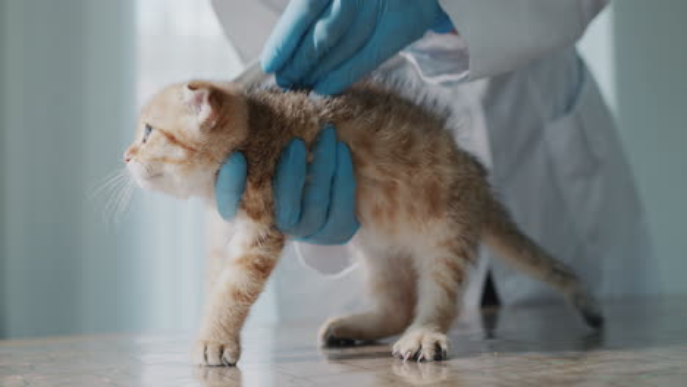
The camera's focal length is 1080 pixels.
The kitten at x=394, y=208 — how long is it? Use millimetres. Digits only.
310
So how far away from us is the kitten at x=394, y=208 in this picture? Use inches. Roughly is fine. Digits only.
27
